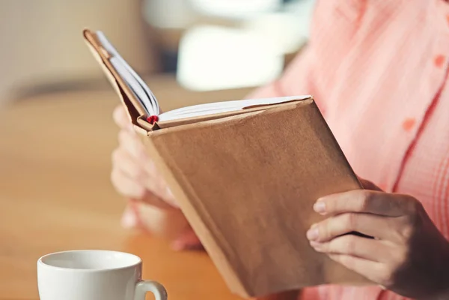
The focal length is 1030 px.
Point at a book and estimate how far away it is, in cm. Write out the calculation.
Position in the image: (243, 178)
Endpoints: (86, 29), (367, 283)
Span in the image = sqrt((367 - 86)^2 + (283 - 29)^2) = 379 px
Physical span: about 38.0 cm
Distance from the camera = focal length * physical span / span in the image = 1030 * 38.0 / 379 = 103.3 cm
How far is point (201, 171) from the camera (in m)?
1.030
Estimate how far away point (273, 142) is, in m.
0.990
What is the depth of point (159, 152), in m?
0.999
